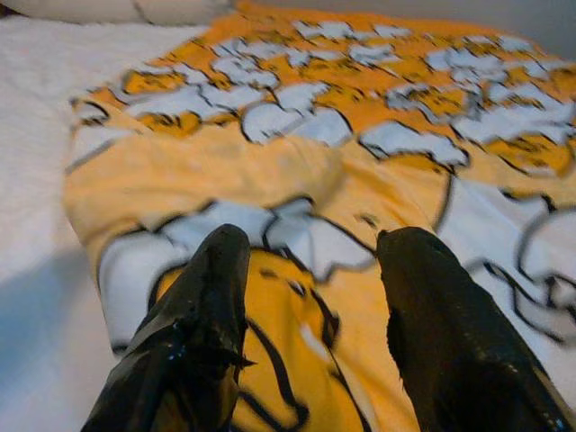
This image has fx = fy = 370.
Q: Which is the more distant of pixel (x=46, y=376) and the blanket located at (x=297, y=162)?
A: the blanket located at (x=297, y=162)
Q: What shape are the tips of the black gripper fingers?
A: The tips of the black fingers are rounded.
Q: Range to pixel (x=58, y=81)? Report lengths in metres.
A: roughly 0.665 metres
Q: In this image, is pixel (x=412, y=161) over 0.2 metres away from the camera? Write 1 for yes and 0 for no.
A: 1
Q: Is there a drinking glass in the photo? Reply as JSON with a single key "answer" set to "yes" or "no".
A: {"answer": "no"}
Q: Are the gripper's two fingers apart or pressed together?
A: The gripper's two fingers are apart.
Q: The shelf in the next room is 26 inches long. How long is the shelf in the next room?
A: 26 inches
